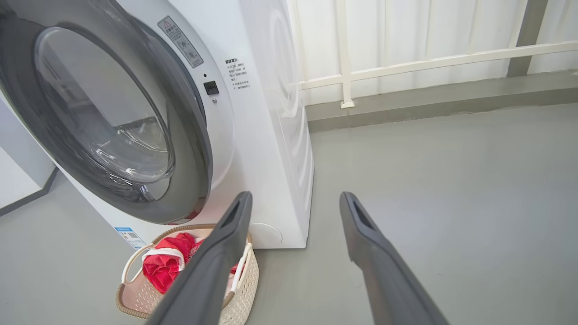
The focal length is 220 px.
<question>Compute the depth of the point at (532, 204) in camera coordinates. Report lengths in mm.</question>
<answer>615</answer>
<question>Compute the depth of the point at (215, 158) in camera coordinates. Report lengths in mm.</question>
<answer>511</answer>
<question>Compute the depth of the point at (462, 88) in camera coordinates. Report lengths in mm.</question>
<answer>1196</answer>
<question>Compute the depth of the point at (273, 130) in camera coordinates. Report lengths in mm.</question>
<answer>431</answer>
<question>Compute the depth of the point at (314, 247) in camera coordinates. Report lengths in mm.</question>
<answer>669</answer>
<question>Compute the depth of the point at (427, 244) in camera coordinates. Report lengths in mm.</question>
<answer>596</answer>
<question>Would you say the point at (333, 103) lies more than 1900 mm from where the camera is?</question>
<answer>no</answer>
